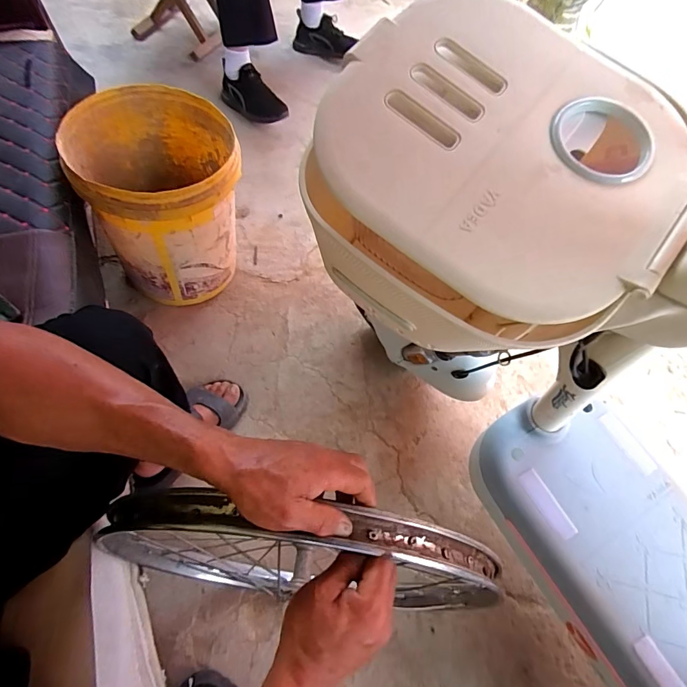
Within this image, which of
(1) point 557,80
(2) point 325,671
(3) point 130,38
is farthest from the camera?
(3) point 130,38

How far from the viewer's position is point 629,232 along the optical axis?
1.109 feet

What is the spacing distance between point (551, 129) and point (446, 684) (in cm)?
86.2

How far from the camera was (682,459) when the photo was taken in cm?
105.1

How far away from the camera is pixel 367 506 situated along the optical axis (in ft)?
1.243

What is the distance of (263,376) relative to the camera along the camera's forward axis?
97.2 cm

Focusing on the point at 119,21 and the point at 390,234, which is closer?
the point at 390,234

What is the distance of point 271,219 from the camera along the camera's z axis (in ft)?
3.896

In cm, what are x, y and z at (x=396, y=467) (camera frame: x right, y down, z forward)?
(11.4, 27.0, 91.3)

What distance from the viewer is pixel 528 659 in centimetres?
76.7

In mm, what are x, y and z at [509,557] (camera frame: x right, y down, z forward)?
(333, 430, 842)

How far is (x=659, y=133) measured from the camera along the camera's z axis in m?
0.370

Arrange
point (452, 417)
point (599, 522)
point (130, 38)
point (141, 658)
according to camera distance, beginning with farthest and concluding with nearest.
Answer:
point (130, 38) → point (452, 417) → point (599, 522) → point (141, 658)

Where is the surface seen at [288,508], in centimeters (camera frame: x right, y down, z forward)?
(-4.4, 13.1, 33.3)

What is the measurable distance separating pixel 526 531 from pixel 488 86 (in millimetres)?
589

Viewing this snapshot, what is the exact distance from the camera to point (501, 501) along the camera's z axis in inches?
25.80

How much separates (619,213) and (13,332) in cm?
51.4

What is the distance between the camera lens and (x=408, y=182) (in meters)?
0.347

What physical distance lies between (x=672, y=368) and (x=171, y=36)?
1.953 meters

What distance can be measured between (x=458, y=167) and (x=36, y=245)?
2.125 feet

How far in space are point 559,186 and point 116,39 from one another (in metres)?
1.724

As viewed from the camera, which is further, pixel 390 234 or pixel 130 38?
pixel 130 38

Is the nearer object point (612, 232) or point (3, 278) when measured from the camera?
point (612, 232)
